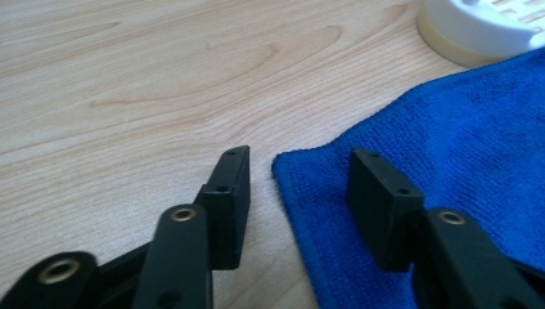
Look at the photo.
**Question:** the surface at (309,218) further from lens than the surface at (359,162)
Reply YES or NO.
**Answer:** YES

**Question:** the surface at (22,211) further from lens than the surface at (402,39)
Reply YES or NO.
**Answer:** NO

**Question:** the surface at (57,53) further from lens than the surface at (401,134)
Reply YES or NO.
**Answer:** YES

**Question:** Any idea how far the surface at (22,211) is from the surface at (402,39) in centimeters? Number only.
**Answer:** 20.3

